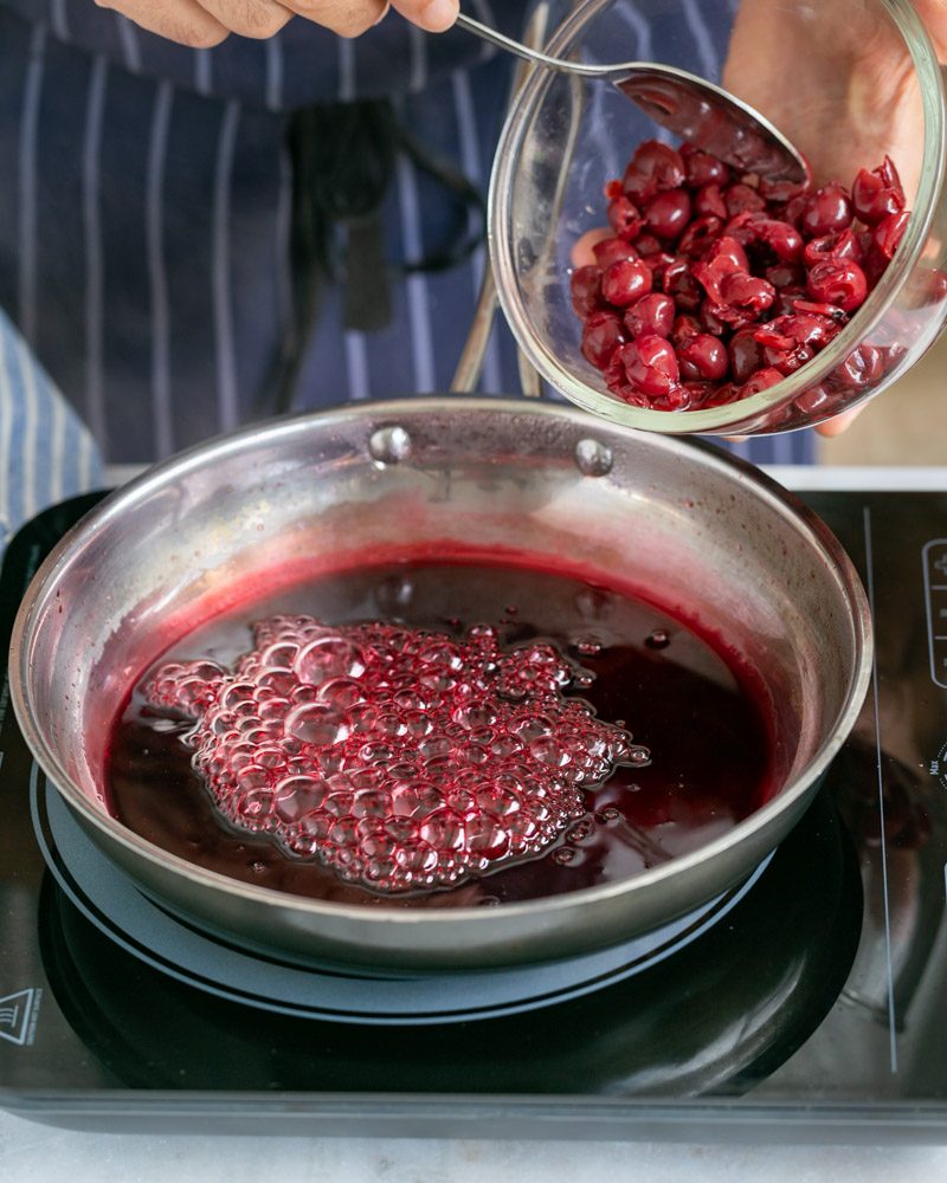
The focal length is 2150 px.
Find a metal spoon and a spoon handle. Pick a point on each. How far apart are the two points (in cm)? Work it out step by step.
Metal spoon: at (682, 108), depth ~ 66.2 cm
Spoon handle: at (526, 50), depth ~ 63.4 cm
Offset in the image plane ~ 5.0 cm
Depth offset = 66.2 - 63.4 = 2.8 cm
Straight-line distance = sqrt(offset in the image plane**2 + depth offset**2) = sqrt(5.0**2 + 2.8**2) = 5.7 cm
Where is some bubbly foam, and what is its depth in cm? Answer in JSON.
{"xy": [393, 748], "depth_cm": 63.7}
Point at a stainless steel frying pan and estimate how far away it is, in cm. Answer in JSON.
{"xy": [459, 510], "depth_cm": 72.3}
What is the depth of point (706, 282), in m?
0.638
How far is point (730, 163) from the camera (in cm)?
66.9
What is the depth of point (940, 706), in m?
0.648
